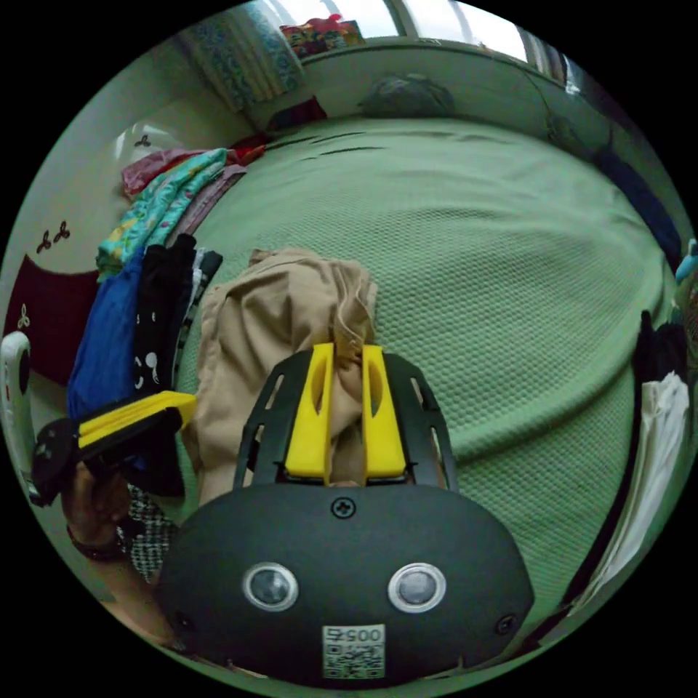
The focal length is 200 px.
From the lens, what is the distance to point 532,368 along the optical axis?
143mm

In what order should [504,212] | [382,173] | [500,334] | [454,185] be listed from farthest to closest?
[382,173]
[454,185]
[504,212]
[500,334]

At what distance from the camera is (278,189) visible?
0.364 m

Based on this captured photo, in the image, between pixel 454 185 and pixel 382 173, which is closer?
pixel 454 185

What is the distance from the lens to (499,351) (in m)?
0.157

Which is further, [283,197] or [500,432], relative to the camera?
[283,197]

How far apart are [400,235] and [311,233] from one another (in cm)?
12.4

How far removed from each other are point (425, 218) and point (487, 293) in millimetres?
131

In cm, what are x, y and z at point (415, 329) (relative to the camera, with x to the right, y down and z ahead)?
(6.0, -2.2, 18.2)

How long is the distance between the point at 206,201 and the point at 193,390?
63.5 centimetres

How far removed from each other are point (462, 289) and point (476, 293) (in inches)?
0.63

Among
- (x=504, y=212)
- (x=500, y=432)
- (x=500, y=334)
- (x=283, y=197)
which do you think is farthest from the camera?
(x=283, y=197)

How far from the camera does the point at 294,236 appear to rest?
0.263m

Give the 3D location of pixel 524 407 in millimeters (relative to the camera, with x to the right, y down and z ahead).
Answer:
(147, 45, 131)

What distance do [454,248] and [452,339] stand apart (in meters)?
0.114

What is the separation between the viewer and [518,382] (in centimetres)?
14.4

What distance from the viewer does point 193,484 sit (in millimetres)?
192

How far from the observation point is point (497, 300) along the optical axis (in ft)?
0.567

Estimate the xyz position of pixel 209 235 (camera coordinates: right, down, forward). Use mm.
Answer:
(-350, -293, 382)

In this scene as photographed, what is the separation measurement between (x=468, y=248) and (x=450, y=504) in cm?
24.7

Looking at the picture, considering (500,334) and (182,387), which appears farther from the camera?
(182,387)

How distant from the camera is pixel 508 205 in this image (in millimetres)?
204

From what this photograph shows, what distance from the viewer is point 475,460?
12.9 cm
